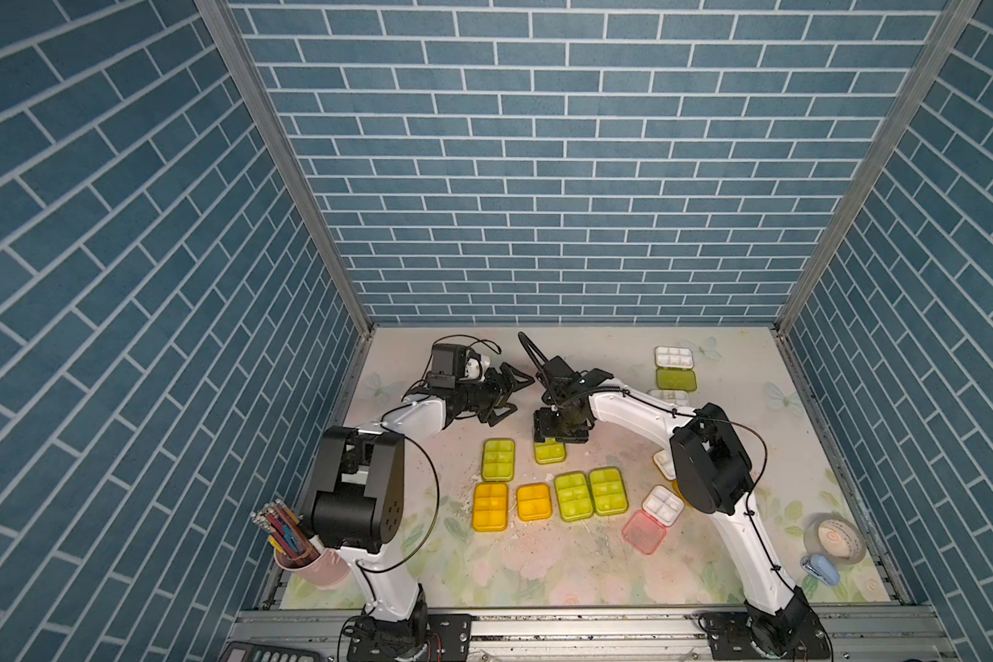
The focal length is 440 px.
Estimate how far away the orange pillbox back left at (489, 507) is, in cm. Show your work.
True size ≈ 9.4 cm
Endpoints: (489, 483), (489, 531)
Size in pixels = 531 − 483 = 48 px
Distance from the camera = focal length × true size / size in pixels = 440 × 9.4 / 48 = 86.2 cm
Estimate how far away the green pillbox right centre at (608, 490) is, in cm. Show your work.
True size ≈ 9.7 cm
Endpoints: (605, 466), (612, 513)
Size in pixels = √((612 − 605)² + (513 − 466)²) = 48 px
Distance from the camera = focal length × true size / size in pixels = 440 × 9.7 / 48 = 88.9 cm
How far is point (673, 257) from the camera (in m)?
1.102
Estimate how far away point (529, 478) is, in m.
0.946
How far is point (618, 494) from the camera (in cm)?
91.8
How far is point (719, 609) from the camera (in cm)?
78.2
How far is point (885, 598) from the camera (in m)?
0.809
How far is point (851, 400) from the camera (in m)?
0.994
